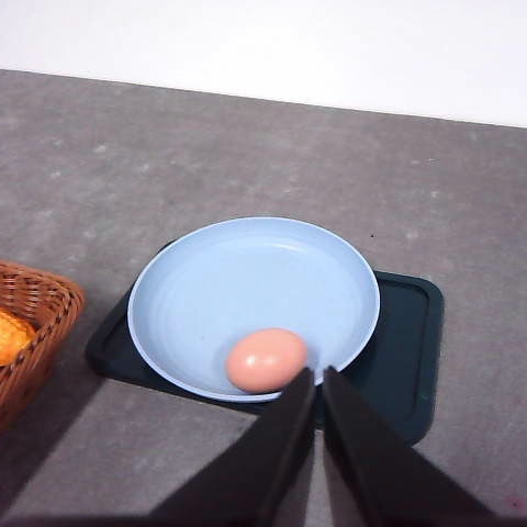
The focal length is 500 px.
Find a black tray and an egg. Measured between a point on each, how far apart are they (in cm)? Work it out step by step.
Black tray: pixel (393, 372), depth ~ 38.2 cm
Egg: pixel (265, 361), depth ~ 33.9 cm
Difference across the image ~ 9.6 cm
Depth difference = 38.2 - 33.9 = 4.3 cm
Total distance = sqrt(difference across the image**2 + depth difference**2) = sqrt(9.6**2 + 4.3**2) = 10.5 cm
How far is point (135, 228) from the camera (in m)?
0.52
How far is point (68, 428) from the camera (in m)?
0.35
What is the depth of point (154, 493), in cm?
31.5
